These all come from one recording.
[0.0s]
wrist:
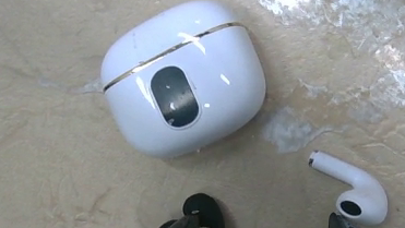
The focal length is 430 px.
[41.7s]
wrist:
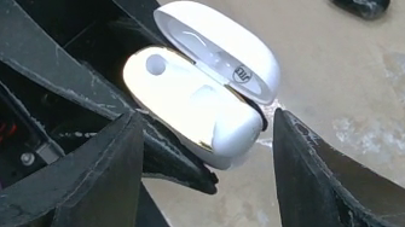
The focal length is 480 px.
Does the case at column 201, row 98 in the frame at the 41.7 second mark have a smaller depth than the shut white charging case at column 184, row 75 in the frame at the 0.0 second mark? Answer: no
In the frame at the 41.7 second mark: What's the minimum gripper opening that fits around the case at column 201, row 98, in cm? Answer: 4.9 centimeters
